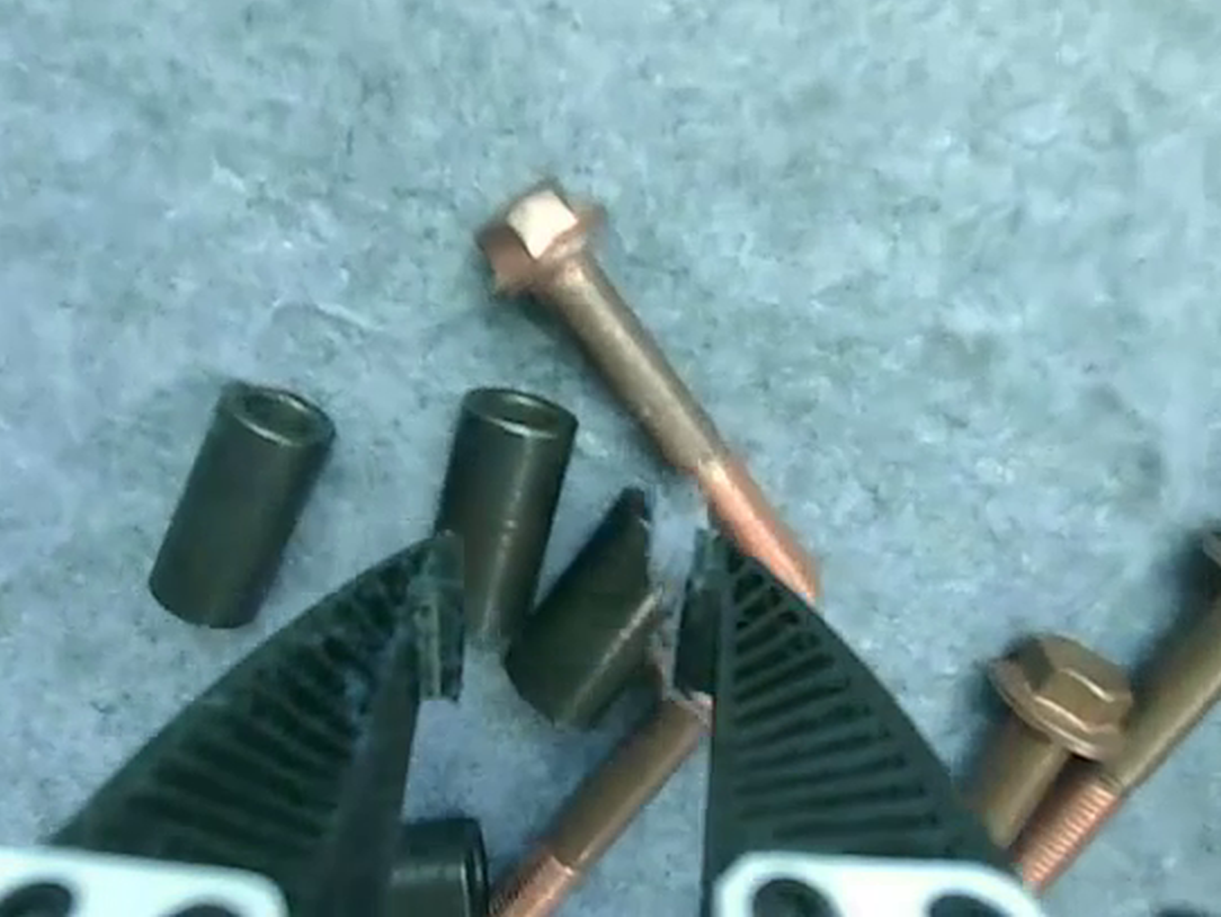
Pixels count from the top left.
Does a band rising from the image's bottom edge touch the copper bolt at pixel (602, 812) before it touches the long bolt at pixel (652, 388)?
Answer: Yes
If you rotated this photo by 180 degrees, would the long bolt at pixel (652, 388) be the higher of the two, compared with the copper bolt at pixel (602, 812)?
Answer: No
